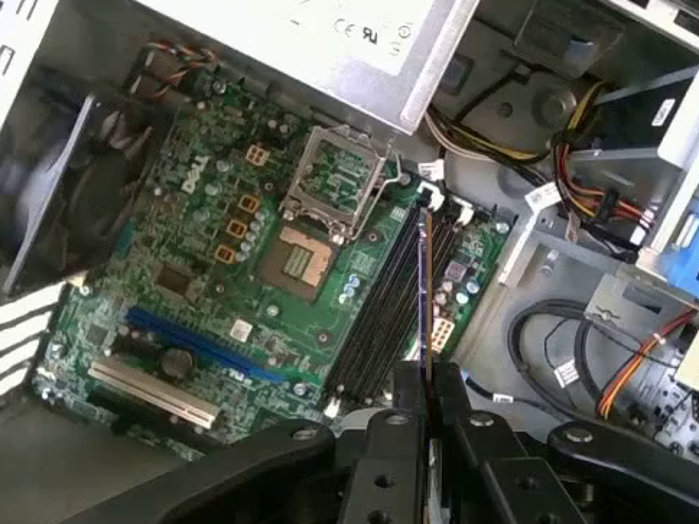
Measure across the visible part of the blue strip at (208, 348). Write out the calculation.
Actual span ≈ 11.0 cm
Edges: (127, 312), (281, 381)
Apparent span = √((281 − 127)² + (381 − 312)²) = 169 px
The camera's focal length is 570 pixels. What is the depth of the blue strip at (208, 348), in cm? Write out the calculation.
Depth = focal length × actual span ÷ apparent span = 570 × 11.0 ÷ 169 = 37.1 cm
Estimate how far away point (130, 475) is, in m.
0.36
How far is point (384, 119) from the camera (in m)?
0.23
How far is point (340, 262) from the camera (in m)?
0.38
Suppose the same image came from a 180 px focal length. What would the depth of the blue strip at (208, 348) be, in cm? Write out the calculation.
Depth = focal length × actual span ÷ apparent span = 180 × 11.0 ÷ 169 = 11.7 cm
